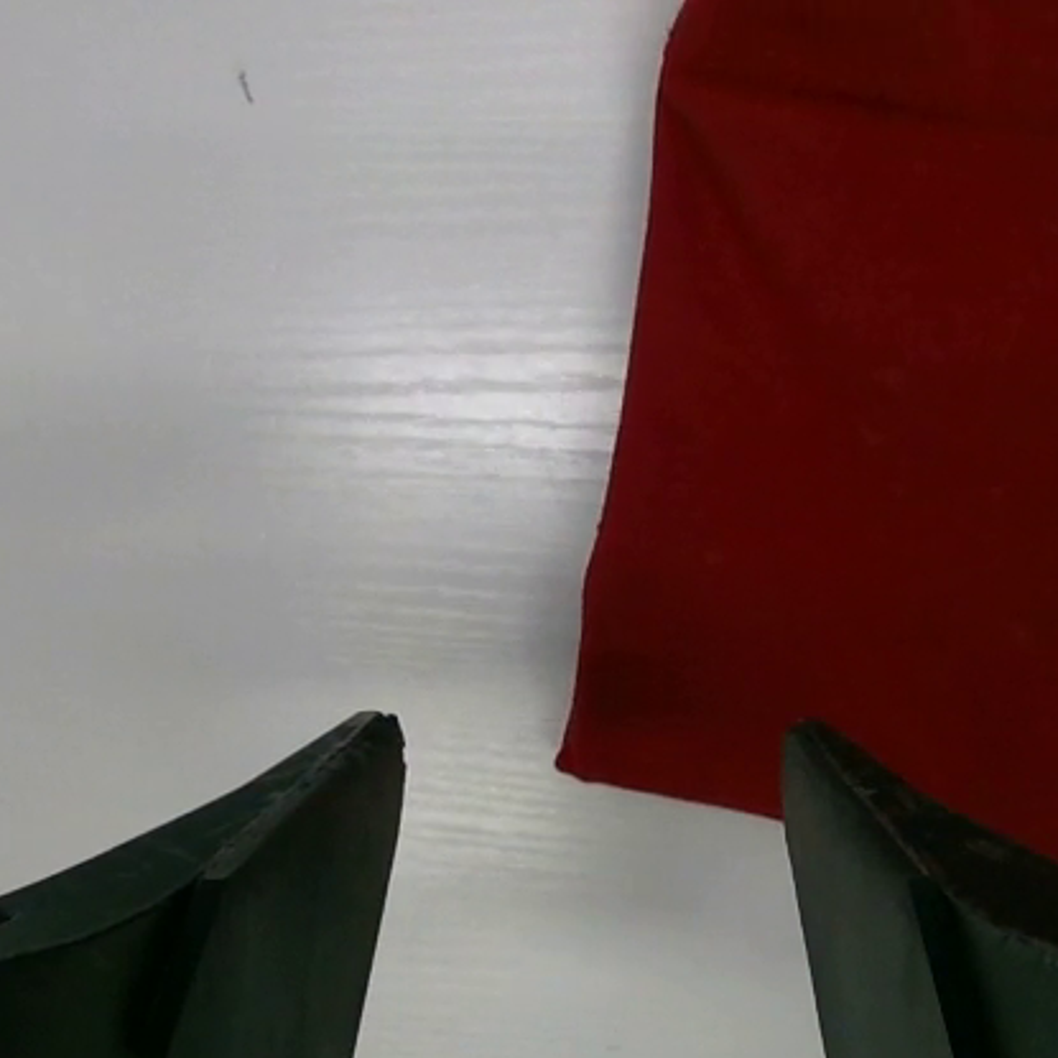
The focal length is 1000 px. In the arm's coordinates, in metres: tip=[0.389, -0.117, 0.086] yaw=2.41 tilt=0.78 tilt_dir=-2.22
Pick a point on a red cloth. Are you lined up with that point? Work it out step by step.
Red cloth: at (1026, 470)
Spot straight below the gripper: (625, 664)
Offset right in the picture ~ 0.079 m
Offset up in the picture ~ 0.040 m
Picture right, in the arm's axes = (cos(yaw), sin(yaw)) = (cos(2.41), sin(2.41)) = (-0.744, 0.668)
Picture up, in the arm's axes = (-sin(yaw), cos(yaw)) = (-0.668, -0.744)
Move = offset right * picture right + offset up * picture up = 0.079 * (-0.744, 0.668) + 0.040 * (-0.668, -0.744) = (-0.085, 0.023) m
Target = tip + move = (0.389, -0.117) + (-0.085, 0.023) = (0.304, -0.094) m
Distance to move = sqrt((-0.085)**2 + 0.023**2) = 0.088 m
Lined up (within 0.02 m)? 0.088 >= 0.02, so no
